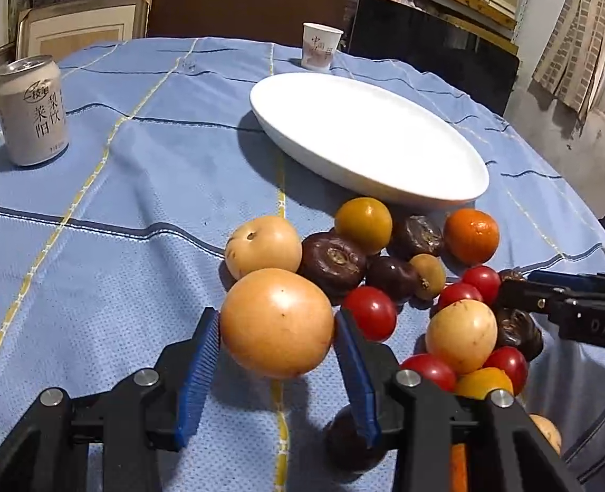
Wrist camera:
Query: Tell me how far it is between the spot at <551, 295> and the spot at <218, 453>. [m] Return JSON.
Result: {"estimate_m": 0.197}
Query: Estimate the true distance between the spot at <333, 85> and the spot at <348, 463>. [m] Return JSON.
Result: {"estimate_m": 0.403}
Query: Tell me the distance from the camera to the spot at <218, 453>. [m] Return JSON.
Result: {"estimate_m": 0.112}
